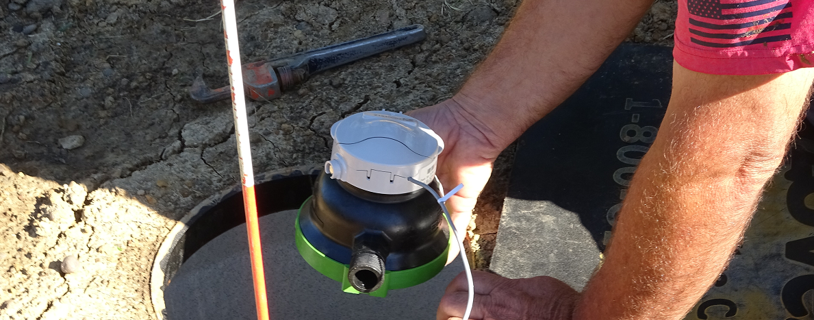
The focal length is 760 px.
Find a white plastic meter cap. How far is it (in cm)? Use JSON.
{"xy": [383, 152], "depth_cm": 71.3}
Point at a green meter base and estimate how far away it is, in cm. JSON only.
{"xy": [341, 268], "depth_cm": 75.5}
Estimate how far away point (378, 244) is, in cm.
73.2
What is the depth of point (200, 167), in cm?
101.2
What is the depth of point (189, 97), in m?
1.090
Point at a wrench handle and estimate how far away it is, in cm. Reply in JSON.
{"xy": [358, 48], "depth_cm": 115.1}
